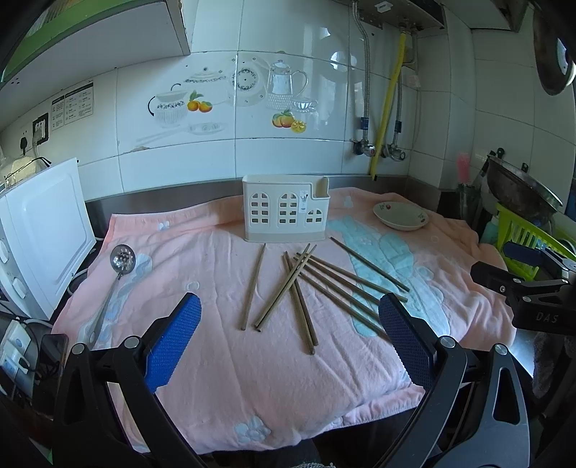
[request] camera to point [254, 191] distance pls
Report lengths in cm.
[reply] 45.5 cm.
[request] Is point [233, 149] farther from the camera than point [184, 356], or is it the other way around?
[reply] Point [233, 149].
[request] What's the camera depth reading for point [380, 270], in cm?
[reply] 41.9 cm.
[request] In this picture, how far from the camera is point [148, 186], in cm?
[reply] 50.1 cm.
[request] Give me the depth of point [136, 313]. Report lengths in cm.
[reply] 27.9 cm.
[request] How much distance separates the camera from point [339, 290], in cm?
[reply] 36.9 cm.
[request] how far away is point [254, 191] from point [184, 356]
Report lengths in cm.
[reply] 33.9 cm.
